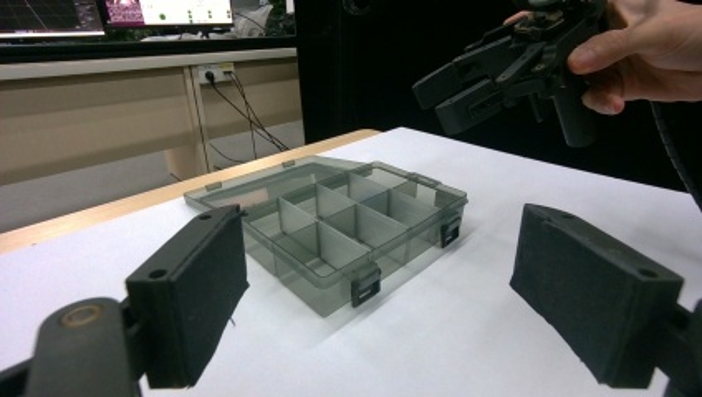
I want to know how far the spot at (128, 106) is from the camera. (in m)
1.197 m

Now determine: the spot at (151, 220) or the spot at (255, 263), which is farther from the camera?
the spot at (151, 220)

Calculate the distance from the spot at (47, 171) to the spot at (151, 220). (in m)
1.068 m

